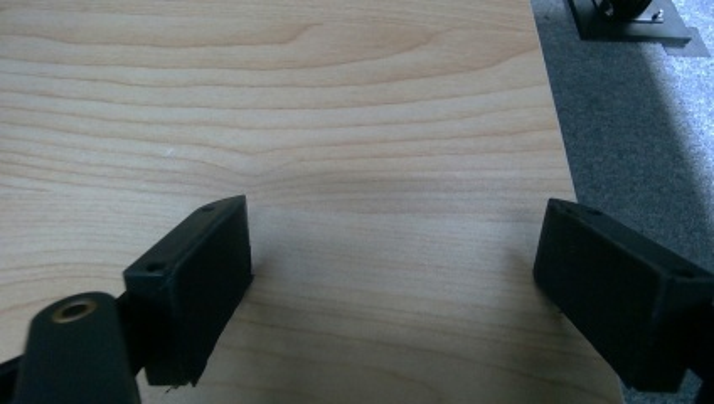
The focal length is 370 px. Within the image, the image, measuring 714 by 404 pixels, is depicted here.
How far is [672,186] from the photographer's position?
32.01 inches

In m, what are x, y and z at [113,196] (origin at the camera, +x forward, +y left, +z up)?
(0.113, 0.075, 0.002)

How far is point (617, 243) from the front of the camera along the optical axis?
6.8 cm

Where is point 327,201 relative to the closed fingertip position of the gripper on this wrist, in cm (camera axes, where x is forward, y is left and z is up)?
(-0.1, 1.8, 0.7)

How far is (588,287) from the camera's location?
74mm

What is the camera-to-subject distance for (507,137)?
0.122 m

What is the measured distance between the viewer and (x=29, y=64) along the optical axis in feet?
0.460

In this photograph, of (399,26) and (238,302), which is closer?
(238,302)

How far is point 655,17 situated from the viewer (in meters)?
1.058

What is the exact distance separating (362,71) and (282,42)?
3.6 centimetres

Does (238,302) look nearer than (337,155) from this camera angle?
Yes

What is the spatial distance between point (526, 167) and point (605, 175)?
2.874ft

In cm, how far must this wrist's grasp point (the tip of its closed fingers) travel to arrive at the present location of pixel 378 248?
1.1

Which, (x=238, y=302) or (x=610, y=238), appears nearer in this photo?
(x=610, y=238)

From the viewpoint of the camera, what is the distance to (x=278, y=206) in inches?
4.36

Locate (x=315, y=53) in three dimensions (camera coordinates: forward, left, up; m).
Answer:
(0.142, 0.016, 0.058)

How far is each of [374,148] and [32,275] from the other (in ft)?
0.345

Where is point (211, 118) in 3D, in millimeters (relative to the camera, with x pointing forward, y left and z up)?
(127, 50, 29)

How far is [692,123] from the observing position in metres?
0.893

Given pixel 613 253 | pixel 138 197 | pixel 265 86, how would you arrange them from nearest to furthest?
pixel 613 253 → pixel 138 197 → pixel 265 86

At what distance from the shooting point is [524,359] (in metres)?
0.091

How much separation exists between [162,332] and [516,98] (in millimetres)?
128

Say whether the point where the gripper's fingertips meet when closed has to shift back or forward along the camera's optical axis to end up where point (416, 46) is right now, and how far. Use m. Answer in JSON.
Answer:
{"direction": "forward", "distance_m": 0.031}

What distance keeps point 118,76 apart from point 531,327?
16.3cm

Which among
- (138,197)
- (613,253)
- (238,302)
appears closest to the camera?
(613,253)

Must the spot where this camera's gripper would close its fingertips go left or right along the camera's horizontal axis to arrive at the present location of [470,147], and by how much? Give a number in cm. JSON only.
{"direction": "right", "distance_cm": 2.9}

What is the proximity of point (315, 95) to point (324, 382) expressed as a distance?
0.306 feet
